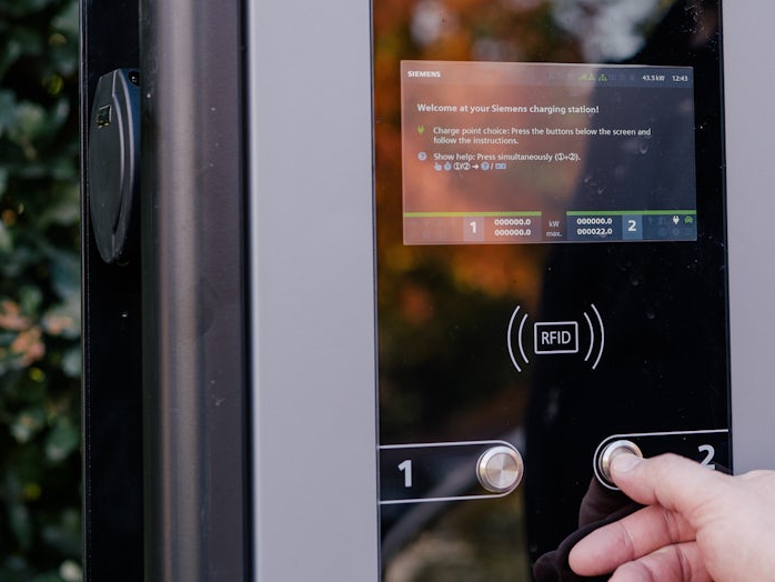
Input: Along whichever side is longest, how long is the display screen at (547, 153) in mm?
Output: 153
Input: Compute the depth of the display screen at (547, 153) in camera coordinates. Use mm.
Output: 993
